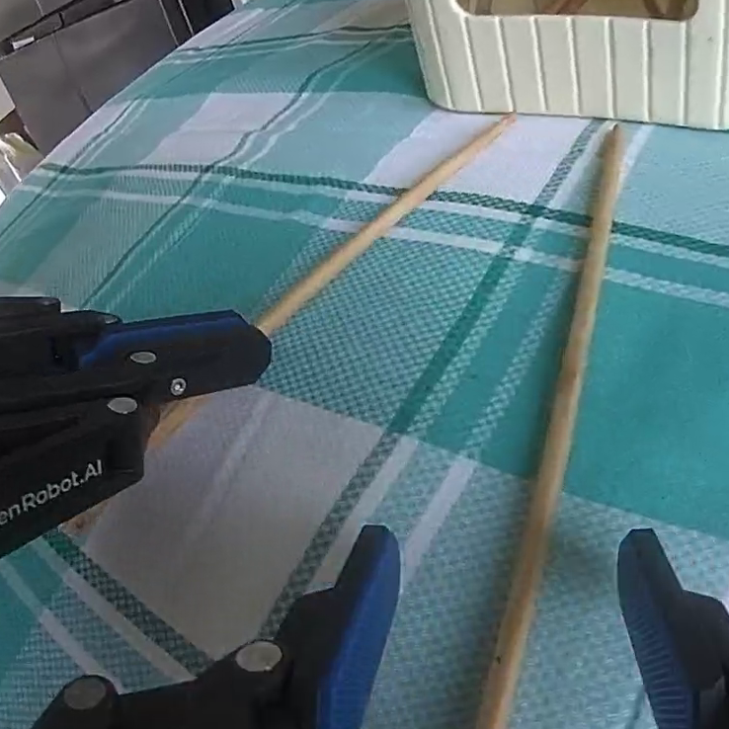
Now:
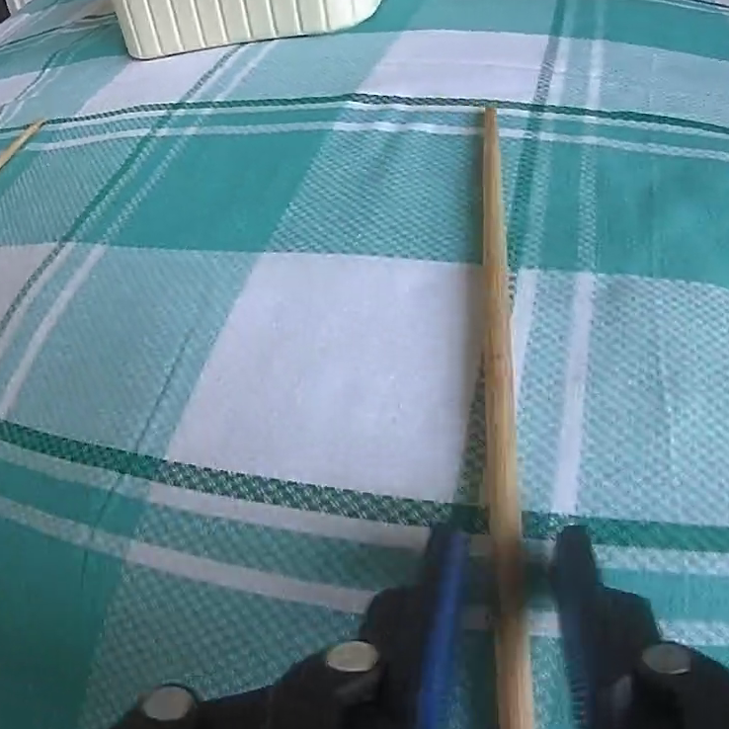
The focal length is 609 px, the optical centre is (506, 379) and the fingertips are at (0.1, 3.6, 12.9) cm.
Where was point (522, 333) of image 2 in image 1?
out of view
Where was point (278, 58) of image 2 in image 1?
[663, 160]
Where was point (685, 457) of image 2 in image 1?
out of view
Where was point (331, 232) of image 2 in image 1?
out of view
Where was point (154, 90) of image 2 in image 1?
[486, 170]
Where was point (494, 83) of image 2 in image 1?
out of view
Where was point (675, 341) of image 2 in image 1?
out of view
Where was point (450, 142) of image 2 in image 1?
out of view
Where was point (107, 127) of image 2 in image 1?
[426, 220]
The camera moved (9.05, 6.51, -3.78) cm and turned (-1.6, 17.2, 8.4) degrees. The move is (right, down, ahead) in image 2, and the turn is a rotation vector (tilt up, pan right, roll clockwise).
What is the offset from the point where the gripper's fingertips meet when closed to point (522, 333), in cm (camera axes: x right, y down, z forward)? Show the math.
Match in image 1: out of view, so can't triangulate
Depth ~ 15.4 cm
Right of the camera = (x - centre x) * depth / focal length = (522 - 506) * 15.4 / 609 = 0.4 cm
Down from the camera = (y - centre y) * depth / focal length = (333 - 379) * 15.4 / 609 = -1.2 cm
From the fingertips = (right, down, depth) - fingertips = (0.4, -1.2, 15.4) - (0.1, 3.6, 12.9) = (0.3, -4.8, 2.5) cm
Would closing now pinch that exact spot? no
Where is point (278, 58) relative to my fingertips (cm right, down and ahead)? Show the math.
Match in image 1: (663, 160)
Lens distortion: too large to triangulate
Depth ~ 24.6 cm
Right of the camera ~ -10.9 cm
Down from the camera ~ -15.3 cm
From the fingertips = (right, down, depth) - fingertips = (-10.9, -15.3, 24.6) - (0.1, 3.6, 12.9) = (-11.0, -18.9, 11.7) cm
Would closing now pinch that exact spot? no
